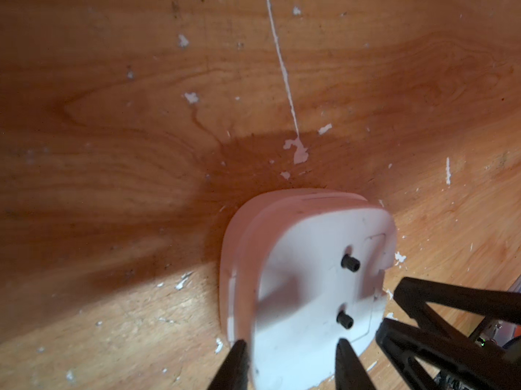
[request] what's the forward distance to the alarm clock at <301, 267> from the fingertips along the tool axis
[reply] It's 0.7 in.
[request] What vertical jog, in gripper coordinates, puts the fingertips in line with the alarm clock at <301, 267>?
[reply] Move the gripper 1.0 in up.
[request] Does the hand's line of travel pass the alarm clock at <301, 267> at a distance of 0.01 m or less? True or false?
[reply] false
